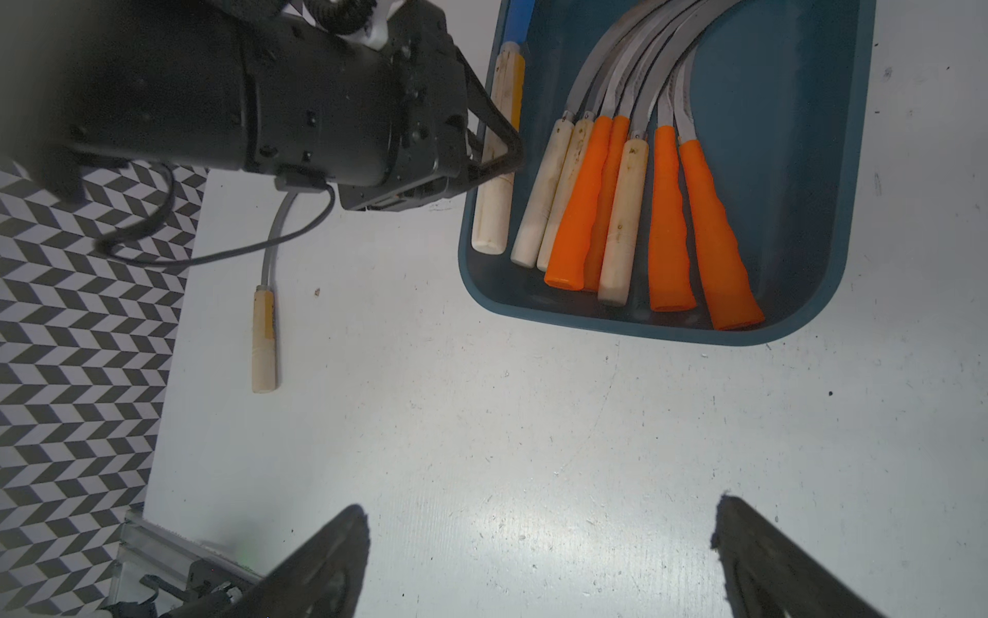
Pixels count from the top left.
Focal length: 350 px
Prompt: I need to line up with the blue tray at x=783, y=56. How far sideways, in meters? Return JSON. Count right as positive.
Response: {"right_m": 0.200}

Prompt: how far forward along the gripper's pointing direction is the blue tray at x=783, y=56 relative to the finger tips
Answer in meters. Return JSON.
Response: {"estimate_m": 0.251}

